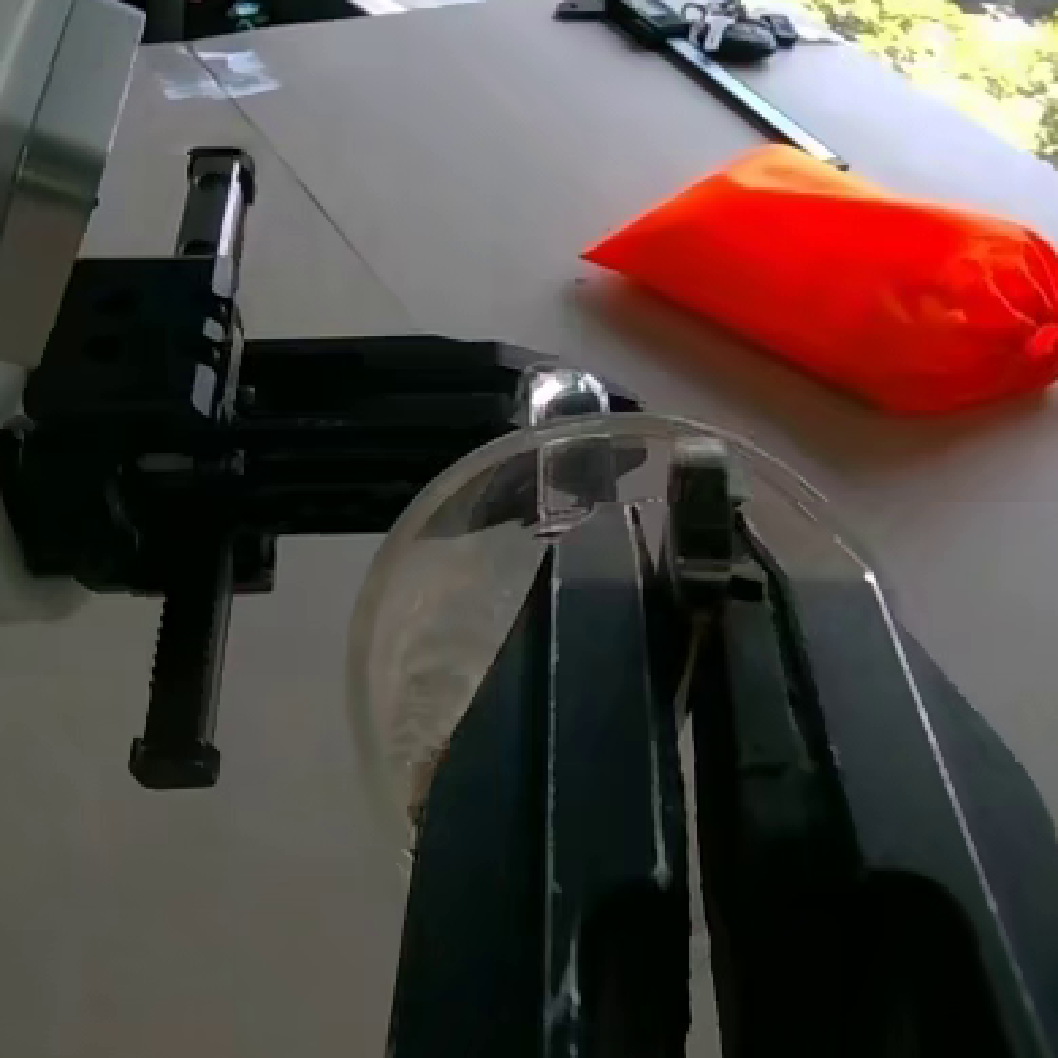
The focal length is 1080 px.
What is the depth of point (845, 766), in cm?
6.2
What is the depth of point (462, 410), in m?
0.176
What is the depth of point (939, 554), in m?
0.377
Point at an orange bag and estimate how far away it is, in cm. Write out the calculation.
Location: (921, 307)
Edges: (897, 409), (965, 208)
Size in the image = sqrt((965 - 897)^2 + (409 - 208)^2) = 212 px
Physical size ≈ 8.4 cm
Depth = focal length * physical size / size in the image = 1080 * 8.4 / 212 = 42.8 cm
